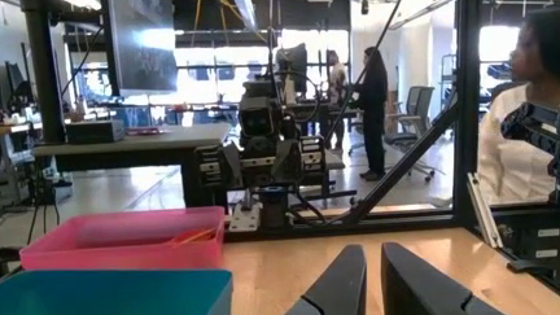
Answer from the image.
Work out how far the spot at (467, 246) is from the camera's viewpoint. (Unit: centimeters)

66.8

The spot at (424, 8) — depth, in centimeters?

484.0

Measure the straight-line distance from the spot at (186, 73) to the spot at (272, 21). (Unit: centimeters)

118.0

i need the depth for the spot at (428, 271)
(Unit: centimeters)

8.2

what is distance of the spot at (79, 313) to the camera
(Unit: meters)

0.511

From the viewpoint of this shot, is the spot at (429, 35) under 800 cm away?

yes

